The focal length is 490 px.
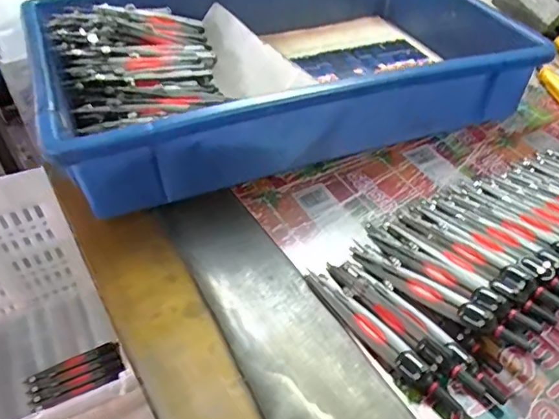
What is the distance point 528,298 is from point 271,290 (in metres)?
0.16

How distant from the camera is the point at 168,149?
1.147 feet

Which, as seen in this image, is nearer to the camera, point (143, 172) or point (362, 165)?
point (143, 172)

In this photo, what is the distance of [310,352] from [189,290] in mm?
91

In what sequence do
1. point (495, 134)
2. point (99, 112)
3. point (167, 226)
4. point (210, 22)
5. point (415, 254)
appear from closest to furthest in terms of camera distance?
1. point (415, 254)
2. point (167, 226)
3. point (99, 112)
4. point (495, 134)
5. point (210, 22)

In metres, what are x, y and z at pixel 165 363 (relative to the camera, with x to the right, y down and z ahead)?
(-0.065, 0.089, 0.288)

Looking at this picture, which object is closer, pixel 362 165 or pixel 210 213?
pixel 210 213

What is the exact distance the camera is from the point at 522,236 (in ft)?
1.07

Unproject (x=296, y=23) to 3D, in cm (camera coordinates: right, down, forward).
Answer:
(2.3, -23.4, 63.9)

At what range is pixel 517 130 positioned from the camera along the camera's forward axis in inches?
18.09

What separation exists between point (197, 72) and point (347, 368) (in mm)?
296

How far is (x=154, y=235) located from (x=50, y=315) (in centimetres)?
45.4

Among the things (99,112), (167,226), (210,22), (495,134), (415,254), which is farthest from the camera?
(210,22)

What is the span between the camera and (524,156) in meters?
0.42

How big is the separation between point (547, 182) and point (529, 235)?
0.07m

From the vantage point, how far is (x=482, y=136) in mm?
453

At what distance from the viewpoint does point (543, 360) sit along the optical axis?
0.913 ft

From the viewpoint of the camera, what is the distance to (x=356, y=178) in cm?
41.0

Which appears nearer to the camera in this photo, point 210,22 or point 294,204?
point 294,204

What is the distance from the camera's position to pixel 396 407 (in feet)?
0.86

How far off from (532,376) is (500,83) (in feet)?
0.87

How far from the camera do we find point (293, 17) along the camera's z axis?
63.0 centimetres

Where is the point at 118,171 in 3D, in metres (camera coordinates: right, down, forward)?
(-0.107, -0.025, 0.346)
